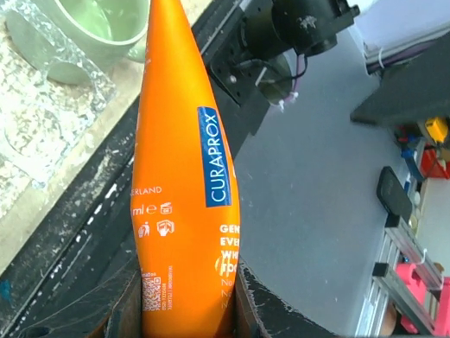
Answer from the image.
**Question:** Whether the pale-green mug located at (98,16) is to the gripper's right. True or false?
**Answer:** False.

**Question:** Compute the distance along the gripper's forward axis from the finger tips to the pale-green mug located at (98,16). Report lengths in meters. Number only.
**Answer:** 0.293

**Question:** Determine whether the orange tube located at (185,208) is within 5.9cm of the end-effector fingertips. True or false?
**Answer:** True.

